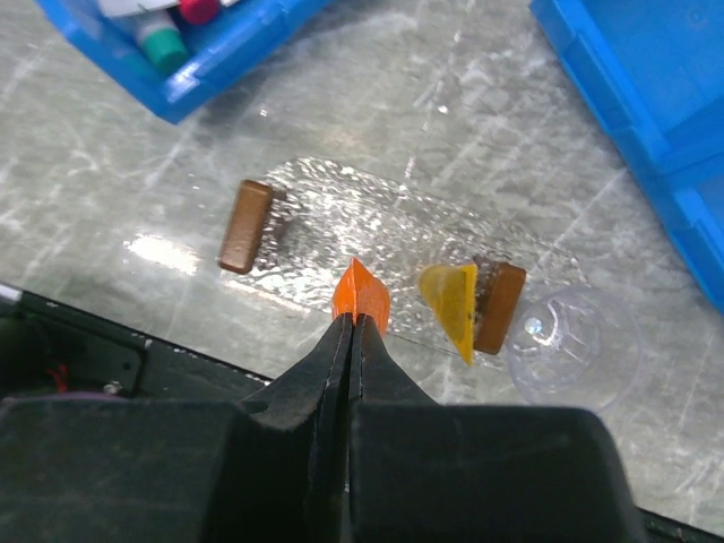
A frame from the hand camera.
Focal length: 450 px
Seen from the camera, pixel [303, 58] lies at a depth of 13.7 inches.
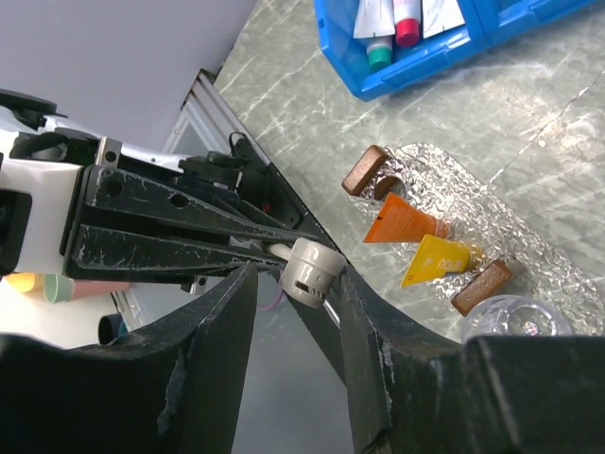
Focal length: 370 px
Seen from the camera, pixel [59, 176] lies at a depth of 7.4 inches.
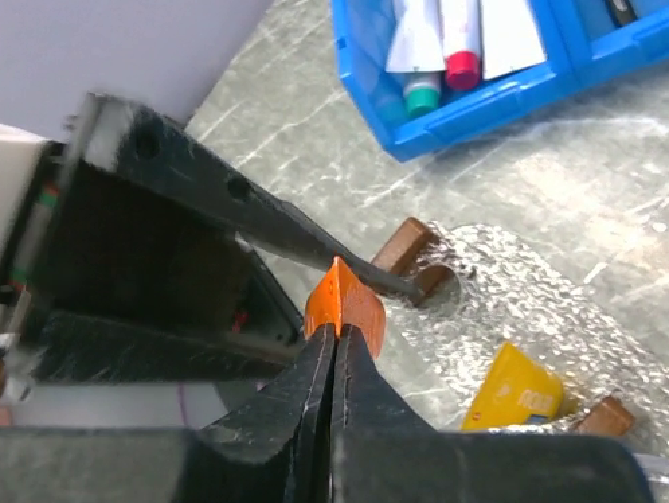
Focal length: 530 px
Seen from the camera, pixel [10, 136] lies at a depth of 5.9 inches.
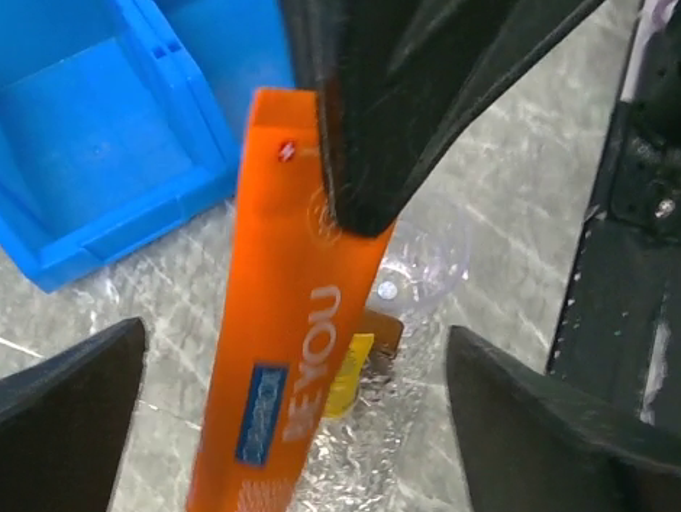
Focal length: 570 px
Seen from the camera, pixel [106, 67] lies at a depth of 19.8 inches.
